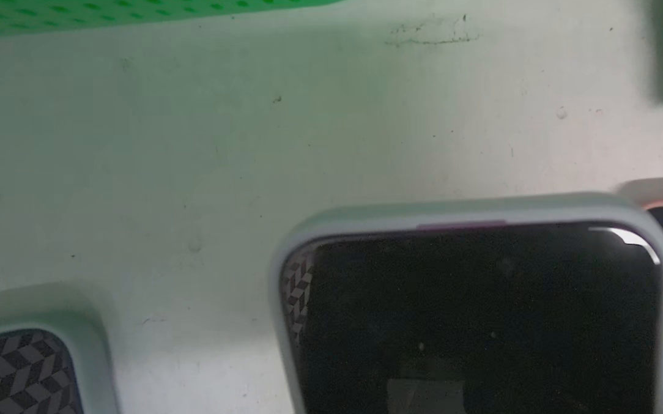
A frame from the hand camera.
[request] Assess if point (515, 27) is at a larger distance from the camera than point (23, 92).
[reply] nope
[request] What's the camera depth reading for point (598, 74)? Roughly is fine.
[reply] 137 mm
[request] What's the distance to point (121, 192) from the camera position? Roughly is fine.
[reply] 163 mm
